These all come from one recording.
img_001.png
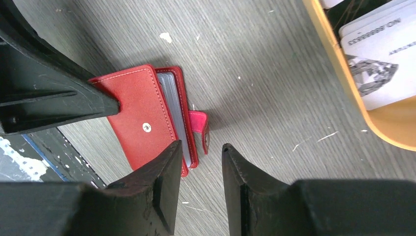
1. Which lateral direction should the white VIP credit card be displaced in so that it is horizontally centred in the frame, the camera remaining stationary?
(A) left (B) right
A
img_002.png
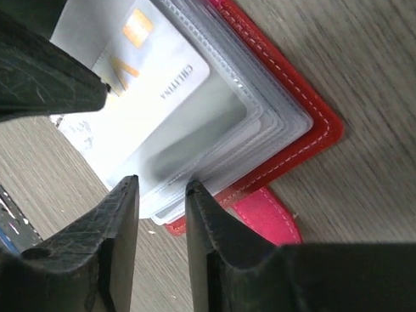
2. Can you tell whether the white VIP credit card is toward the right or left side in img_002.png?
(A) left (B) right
A
